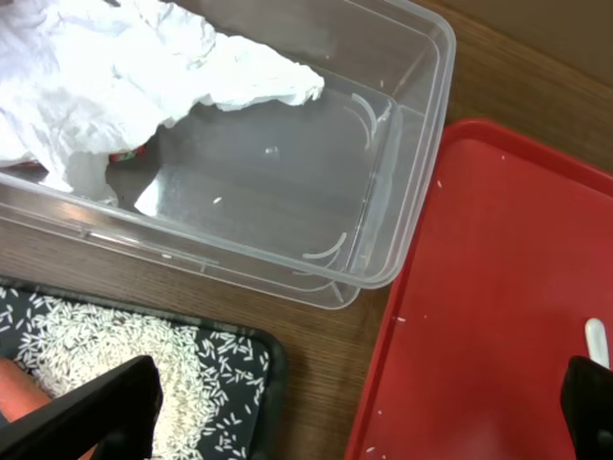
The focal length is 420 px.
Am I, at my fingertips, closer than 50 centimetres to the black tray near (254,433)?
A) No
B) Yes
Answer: B) Yes
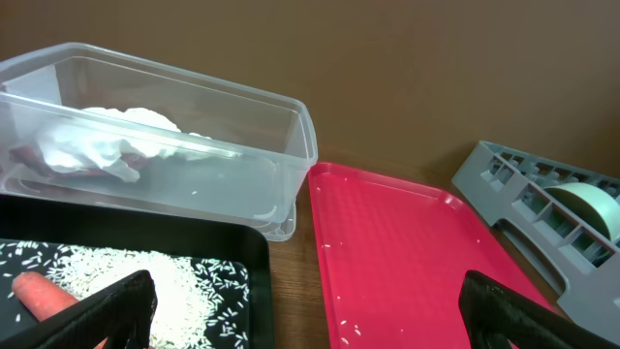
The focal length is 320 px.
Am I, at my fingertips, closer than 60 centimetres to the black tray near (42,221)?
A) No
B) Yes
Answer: B) Yes
